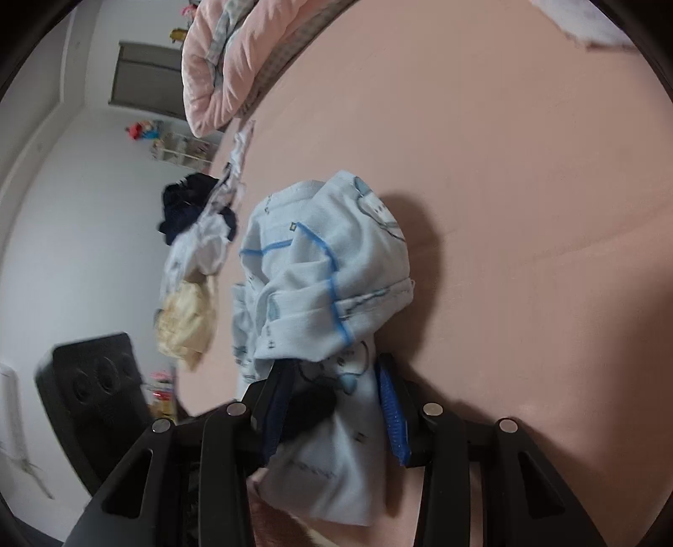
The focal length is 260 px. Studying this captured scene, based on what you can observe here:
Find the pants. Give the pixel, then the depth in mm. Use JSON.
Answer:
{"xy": [328, 269], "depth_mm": 94}

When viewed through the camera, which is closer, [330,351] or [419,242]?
[330,351]

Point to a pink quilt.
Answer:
(223, 63)

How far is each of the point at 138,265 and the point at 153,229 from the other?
32.1 cm

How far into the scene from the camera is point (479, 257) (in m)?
0.089

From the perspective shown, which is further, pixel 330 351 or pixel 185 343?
pixel 185 343

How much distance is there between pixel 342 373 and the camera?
10.5 cm

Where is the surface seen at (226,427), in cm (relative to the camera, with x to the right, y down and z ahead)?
(-3.2, 3.9, 6.4)

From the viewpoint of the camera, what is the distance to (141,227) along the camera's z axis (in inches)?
64.83

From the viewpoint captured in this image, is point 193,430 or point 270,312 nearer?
point 193,430

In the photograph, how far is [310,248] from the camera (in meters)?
0.100

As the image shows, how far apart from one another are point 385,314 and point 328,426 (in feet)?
0.179

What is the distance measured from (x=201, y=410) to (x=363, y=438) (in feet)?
1.524

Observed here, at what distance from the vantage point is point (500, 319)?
0.079 metres

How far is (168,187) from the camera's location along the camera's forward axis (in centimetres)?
44.0

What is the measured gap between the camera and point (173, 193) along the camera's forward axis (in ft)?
1.456

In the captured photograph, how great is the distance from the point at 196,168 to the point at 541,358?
2624 millimetres

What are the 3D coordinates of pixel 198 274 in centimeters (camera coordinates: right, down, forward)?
(-25.6, -3.6, 43.8)

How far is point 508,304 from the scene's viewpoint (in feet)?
0.253
